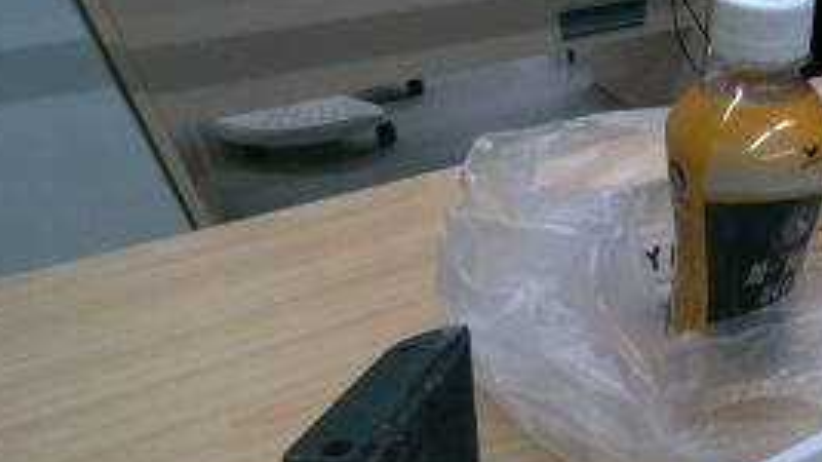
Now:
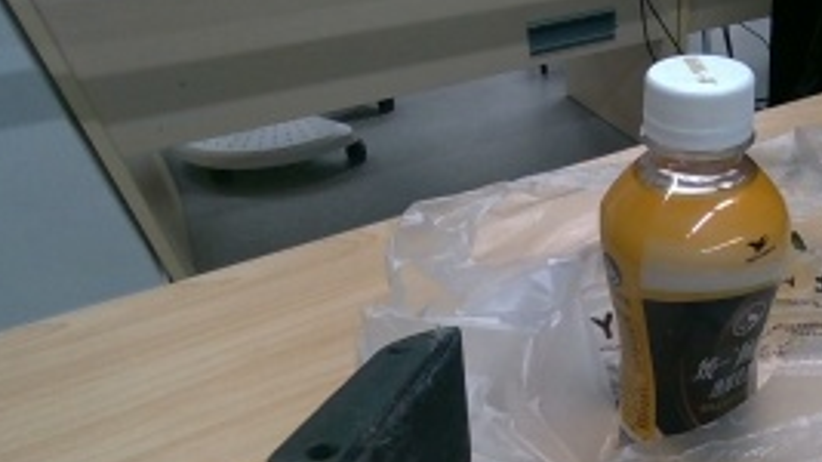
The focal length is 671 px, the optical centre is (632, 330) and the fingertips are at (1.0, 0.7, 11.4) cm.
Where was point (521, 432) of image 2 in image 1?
[588, 327]
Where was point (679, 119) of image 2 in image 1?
[747, 32]
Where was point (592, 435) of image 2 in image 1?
[648, 337]
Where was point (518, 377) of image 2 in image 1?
[585, 277]
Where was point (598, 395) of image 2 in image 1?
[651, 311]
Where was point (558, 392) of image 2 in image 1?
[619, 298]
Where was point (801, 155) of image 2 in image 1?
out of view
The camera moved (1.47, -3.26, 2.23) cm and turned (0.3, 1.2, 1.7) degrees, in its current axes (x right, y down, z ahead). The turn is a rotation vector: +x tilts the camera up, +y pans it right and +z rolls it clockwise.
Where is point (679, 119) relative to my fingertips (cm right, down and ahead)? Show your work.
Same point in image 1: (747, 32)
Lens distortion: small
Without the rotation = (747, 32) rotated by (-0.3, -1.2, -1.7) degrees = (724, 34)
Parallax in y = 34 − 119 = -85 px
Pixels from centre = 34 − 330 = -296 px
Depth = (focal length × move down − pixels from centre × move ahead) / parallax = (671 × (-3.26) − (-296) × 2.23) / (-85) = (-2187.46 − (-660.08)) / (-85) = -1527.38 / (-85) = 18.0 cm
Right of the camera = (x − centre x) × depth / focal length = (679 − 632) × 18.0 / 671 = 1.3 cm
Down from the camera = (y − centre y) × depth / focal length = (119 − 330) × 18.0 / 671 = -5.7 cm
From the fingertips = (right, down, depth) − fingertips = (1.3, -5.7, 18.0) − (1.0, 0.7, 11.4) = (0.3, -6.4, 6.6) cm
If I closed now, would that point be between the fingertips? no
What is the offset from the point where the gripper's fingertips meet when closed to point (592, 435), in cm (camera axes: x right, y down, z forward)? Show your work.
Same point in image 1: (648, 337)
Lens distortion: small
Without the rotation = (648, 337) rotated by (-0.3, -1.2, -1.7) degrees = (634, 340)
Parallax in y = 340 − 435 = -95 px
Pixels from centre = 340 − 330 = 10 px
Depth = (focal length × move down − pixels from centre × move ahead) / parallax = (671 × (-3.26) − 10 × 2.23) / (-95) = (-2187.46 − 22.3) / (-95) = -2209.76 / (-95) = 23.3 cm
Right of the camera = (x − centre x) × depth / focal length = (592 − 632) × 23.3 / 671 = -1.4 cm
Down from the camera = (y − centre y) × depth / focal length = (435 − 330) × 23.3 / 671 = 3.6 cm
From the fingertips = (right, down, depth) − fingertips = (-1.4, 3.6, 23.3) − (1.0, 0.7, 11.4) = (-2.4, 2.9, 11.9) cm
If I closed now, would that point be between the fingertips? no
